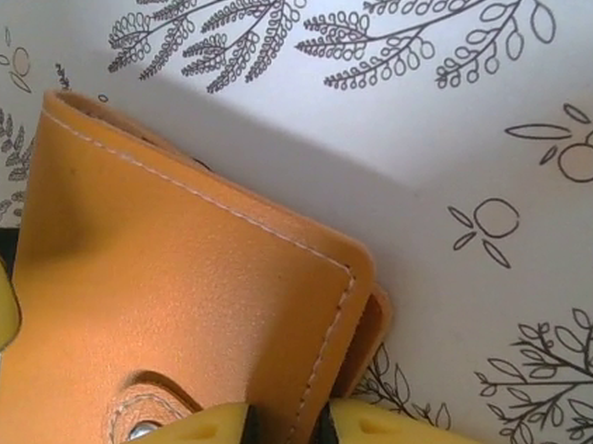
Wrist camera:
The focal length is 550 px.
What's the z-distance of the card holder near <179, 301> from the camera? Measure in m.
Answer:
0.093 meters.
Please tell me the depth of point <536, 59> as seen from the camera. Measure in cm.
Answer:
Around 7.1 centimeters.
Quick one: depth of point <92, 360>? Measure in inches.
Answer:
The camera is 4.2 inches from point <92, 360>.
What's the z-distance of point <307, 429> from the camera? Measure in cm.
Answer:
The depth is 8.6 centimeters.
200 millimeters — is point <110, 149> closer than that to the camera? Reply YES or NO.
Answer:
YES.
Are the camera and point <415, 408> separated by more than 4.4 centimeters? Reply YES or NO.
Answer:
YES.
